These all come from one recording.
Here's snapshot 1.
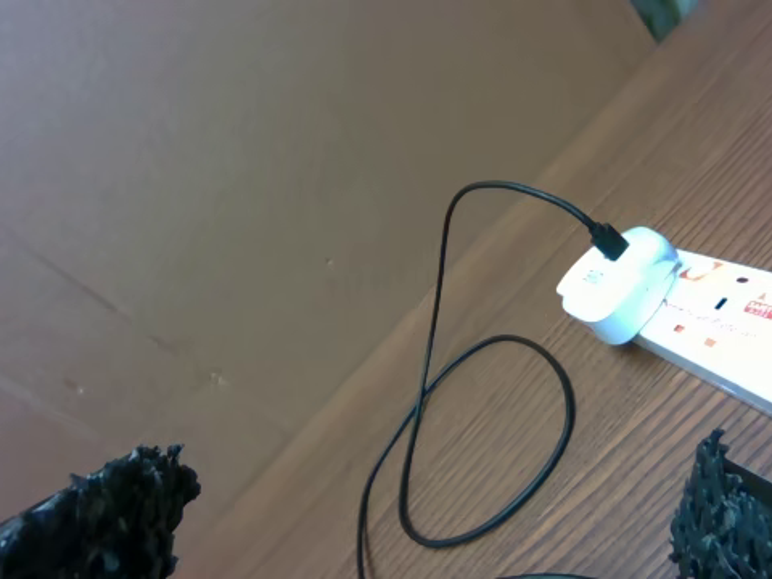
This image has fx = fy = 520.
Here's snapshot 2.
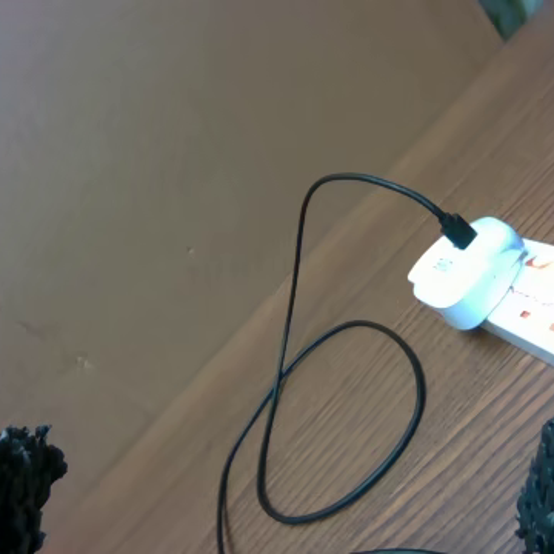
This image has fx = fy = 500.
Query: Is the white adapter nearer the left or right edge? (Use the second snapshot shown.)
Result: right
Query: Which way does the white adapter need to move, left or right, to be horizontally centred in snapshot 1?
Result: left
